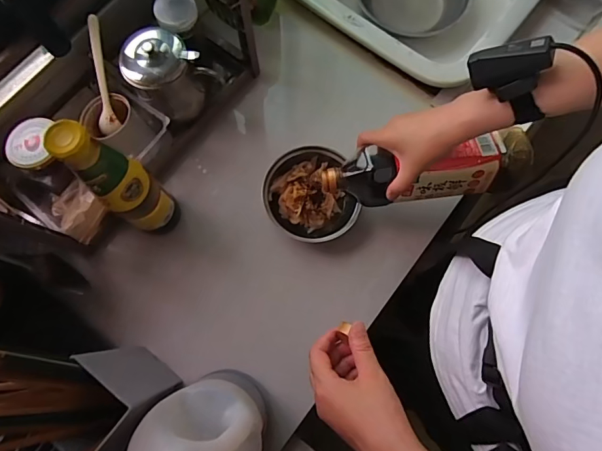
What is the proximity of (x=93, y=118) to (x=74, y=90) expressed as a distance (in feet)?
0.20

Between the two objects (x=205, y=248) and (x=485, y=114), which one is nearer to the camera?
(x=485, y=114)

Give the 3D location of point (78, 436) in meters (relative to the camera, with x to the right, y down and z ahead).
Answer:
(-0.220, 0.209, 0.404)

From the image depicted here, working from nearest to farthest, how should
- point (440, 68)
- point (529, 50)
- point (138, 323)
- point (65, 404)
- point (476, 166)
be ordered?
1. point (529, 50)
2. point (65, 404)
3. point (476, 166)
4. point (138, 323)
5. point (440, 68)

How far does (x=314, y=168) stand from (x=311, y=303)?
0.20 m

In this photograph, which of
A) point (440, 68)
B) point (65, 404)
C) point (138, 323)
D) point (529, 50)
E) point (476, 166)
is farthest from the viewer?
point (440, 68)

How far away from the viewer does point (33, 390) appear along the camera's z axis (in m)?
0.36

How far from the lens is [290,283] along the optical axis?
61.0 centimetres

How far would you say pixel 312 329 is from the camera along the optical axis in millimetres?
592

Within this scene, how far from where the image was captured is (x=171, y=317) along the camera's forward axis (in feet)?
1.91

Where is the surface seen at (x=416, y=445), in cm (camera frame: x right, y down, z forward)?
(9.3, 17.6, 32.7)

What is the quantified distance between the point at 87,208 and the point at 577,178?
20.58 inches

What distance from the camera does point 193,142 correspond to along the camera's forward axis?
64.6 cm

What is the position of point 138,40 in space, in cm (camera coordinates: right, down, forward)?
(-23.0, -26.2, 57.7)

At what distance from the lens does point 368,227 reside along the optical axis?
0.62 m

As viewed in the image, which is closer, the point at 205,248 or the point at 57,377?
the point at 57,377

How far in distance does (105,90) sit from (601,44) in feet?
1.88

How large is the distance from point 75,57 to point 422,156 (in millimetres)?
493

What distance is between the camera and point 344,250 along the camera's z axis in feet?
2.04

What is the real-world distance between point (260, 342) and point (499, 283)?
1.175 ft

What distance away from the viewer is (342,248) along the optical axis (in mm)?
623

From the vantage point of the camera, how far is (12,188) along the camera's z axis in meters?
0.58

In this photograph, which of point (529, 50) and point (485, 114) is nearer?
point (529, 50)
